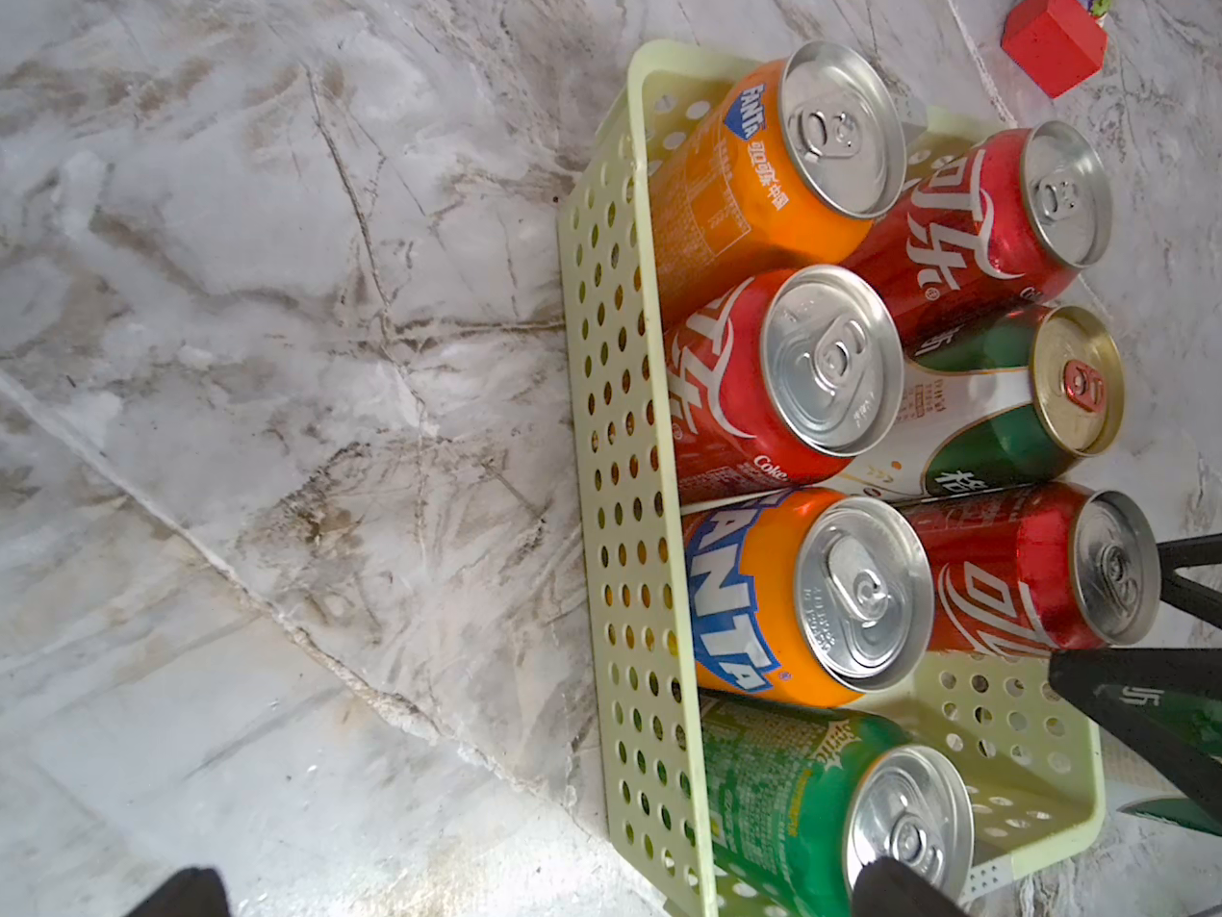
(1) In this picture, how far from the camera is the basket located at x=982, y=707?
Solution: It's roughly 31.9 cm from the lens.
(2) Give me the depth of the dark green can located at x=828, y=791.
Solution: I'd estimate 18.9 cm.
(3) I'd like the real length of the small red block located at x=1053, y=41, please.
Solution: Best guess, 6.4 cm.
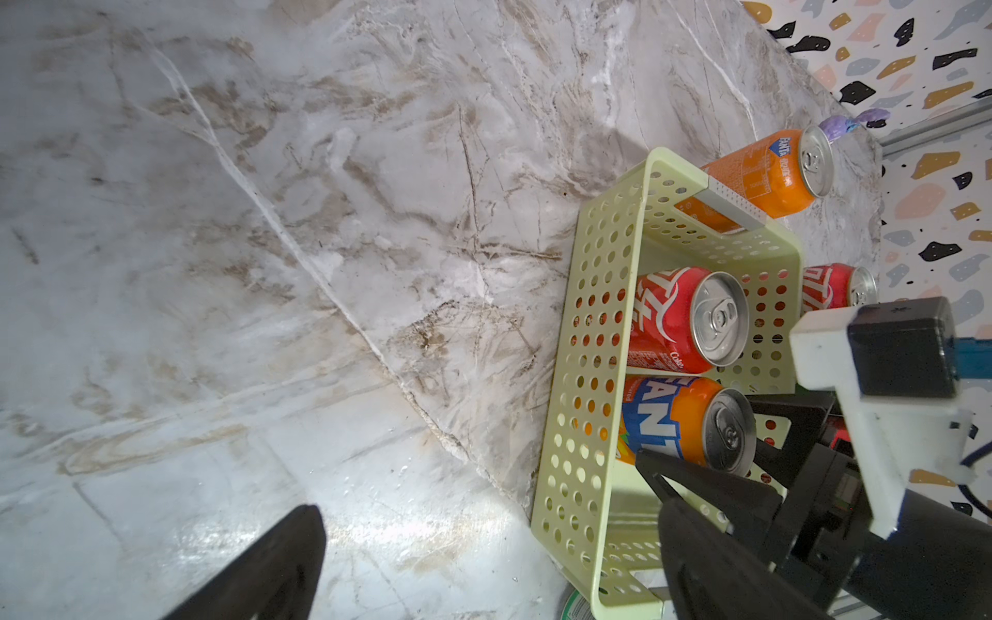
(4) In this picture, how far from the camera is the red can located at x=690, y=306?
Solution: It's roughly 20.4 cm from the lens.
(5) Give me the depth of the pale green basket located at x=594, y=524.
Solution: I'd estimate 21.8 cm.
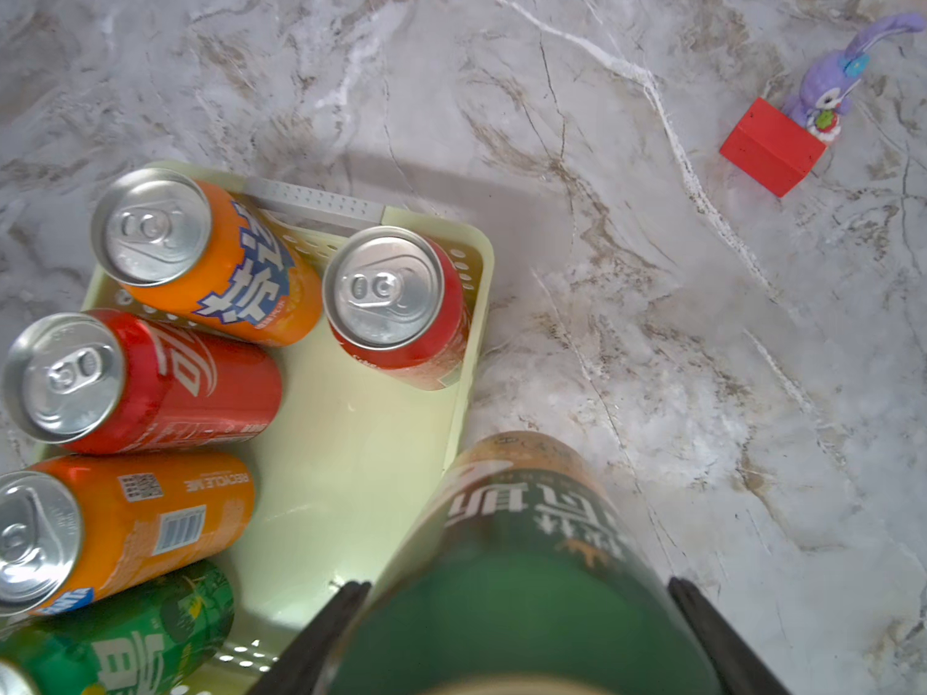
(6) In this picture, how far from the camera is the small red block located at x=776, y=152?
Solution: It's roughly 28.7 cm from the lens.
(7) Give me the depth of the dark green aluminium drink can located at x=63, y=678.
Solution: I'd estimate 17.5 cm.
